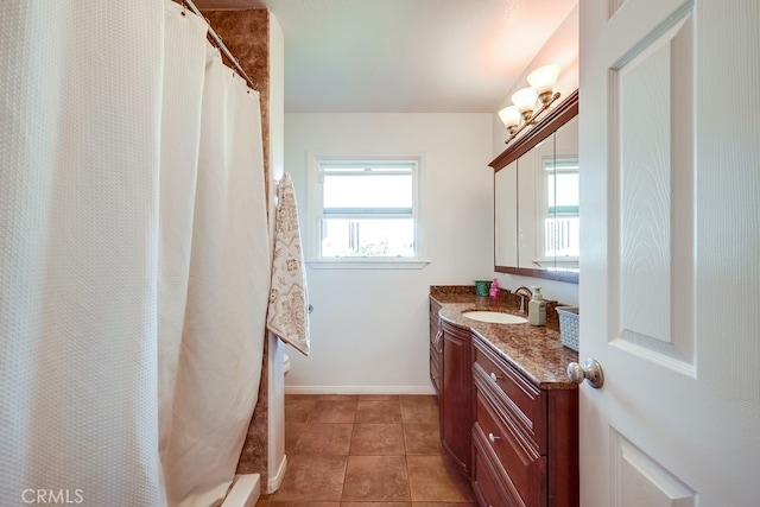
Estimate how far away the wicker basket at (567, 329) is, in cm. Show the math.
Edges: (568, 305), (573, 350)
Physical size ≈ 17.0 cm
Size in pixels = √((573 - 568)² + (350 - 305)²) = 45 px
Focal length ≈ 280 px
Distance = focal length × physical size / size in pixels = 280 × 17.0 / 45 = 105.8 cm
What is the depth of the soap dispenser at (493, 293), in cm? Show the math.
Edges: (496, 278), (492, 306)
Physical size ≈ 22.1 cm
Size in pixels = √((496 - 492)² + (306 - 278)²) = 28 px
Distance = focal length × physical size / size in pixels = 280 × 22.1 / 28 = 221.0 cm
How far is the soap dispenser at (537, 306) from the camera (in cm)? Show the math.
Edges: (537, 286), (536, 326)
Physical size ≈ 19.8 cm
Size in pixels = √((537 - 536)² + (326 - 286)²) = 40 px
Distance = focal length × physical size / size in pixels = 280 × 19.8 / 40 = 138.6 cm
